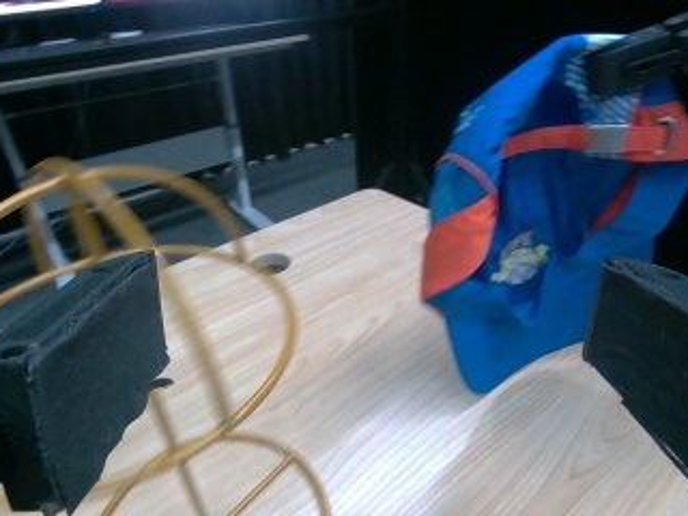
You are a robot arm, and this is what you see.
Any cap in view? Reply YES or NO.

YES

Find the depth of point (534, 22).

1.220 m

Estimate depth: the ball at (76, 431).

Not visible

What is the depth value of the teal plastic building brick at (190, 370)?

Teal plastic building brick not found

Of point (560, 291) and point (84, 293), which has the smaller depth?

Point (84, 293)

